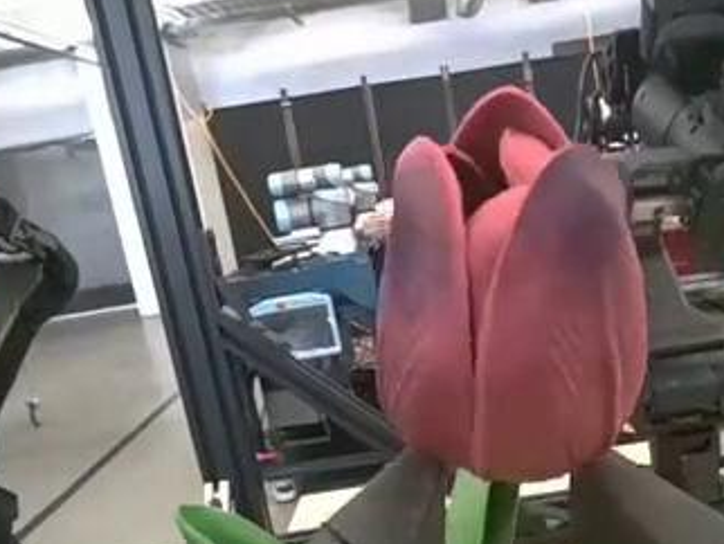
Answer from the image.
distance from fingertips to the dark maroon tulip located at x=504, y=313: 3 centimetres.
